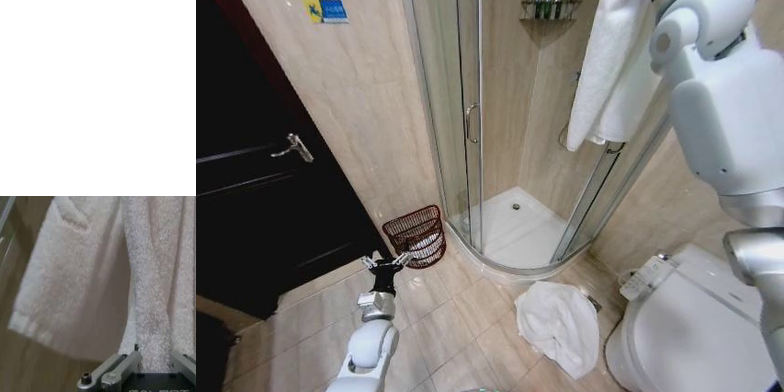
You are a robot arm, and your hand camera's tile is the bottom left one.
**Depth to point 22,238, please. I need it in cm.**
About 94.3 cm from the camera.

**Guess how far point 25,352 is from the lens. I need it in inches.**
Estimated at 33.9 in.

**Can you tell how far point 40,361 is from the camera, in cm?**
It's about 87.5 cm away.

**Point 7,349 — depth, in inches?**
It's roughly 33.3 in from the lens.

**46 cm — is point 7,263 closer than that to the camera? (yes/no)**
no

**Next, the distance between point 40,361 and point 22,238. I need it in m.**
0.376 m or so.

